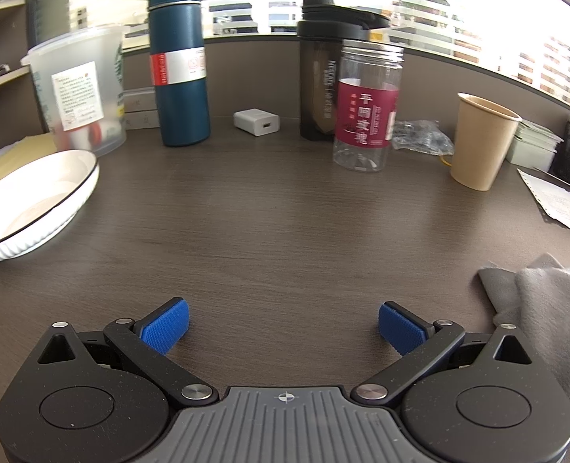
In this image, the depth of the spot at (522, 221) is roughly 23.4 cm.
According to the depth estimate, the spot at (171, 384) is 6.1 cm from the camera.
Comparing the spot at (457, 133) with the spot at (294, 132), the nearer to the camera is the spot at (457, 133).
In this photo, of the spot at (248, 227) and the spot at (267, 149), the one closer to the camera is the spot at (248, 227).
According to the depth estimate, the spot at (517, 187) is 29.5 cm from the camera.
